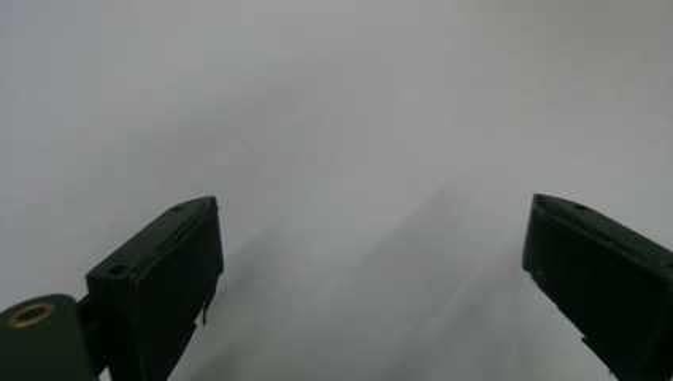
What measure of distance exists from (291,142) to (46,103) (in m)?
0.10

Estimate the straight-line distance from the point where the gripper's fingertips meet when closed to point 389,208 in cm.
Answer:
1.5

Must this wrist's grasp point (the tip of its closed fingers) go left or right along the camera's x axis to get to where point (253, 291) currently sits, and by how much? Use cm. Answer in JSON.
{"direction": "left", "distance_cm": 3.6}

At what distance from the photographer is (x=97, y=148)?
129mm

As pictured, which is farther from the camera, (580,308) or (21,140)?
(21,140)

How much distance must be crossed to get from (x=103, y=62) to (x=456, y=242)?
163 mm

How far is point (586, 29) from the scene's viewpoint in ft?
0.58

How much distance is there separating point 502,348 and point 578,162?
83 millimetres

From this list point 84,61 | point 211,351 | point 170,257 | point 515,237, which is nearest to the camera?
point 170,257

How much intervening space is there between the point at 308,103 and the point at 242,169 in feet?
0.13

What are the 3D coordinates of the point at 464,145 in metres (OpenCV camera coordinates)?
(0.052, -0.018, 0.140)

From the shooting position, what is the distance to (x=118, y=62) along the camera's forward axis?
0.488 feet

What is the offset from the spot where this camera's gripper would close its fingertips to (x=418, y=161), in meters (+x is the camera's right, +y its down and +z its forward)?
(0.022, -0.019, 0.022)

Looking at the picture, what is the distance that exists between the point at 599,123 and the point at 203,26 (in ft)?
0.60

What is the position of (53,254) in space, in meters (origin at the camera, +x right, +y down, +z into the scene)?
(-0.092, 0.021, 0.111)

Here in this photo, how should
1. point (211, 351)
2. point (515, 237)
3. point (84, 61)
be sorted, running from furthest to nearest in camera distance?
point (84, 61) > point (515, 237) > point (211, 351)

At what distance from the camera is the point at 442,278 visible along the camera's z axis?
0.12 m

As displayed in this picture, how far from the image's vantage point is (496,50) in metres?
0.17

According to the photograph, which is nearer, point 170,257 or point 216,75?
point 170,257

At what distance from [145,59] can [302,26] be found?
0.07 meters

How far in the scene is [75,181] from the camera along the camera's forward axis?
0.403 ft

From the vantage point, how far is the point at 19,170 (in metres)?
0.12

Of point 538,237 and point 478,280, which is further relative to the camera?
point 478,280

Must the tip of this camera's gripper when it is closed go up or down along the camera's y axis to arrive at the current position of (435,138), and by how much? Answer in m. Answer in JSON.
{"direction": "up", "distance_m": 0.029}

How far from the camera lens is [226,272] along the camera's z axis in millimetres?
112

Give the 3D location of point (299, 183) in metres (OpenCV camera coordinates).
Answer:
(-0.014, -0.003, 0.128)

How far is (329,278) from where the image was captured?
11.3 centimetres
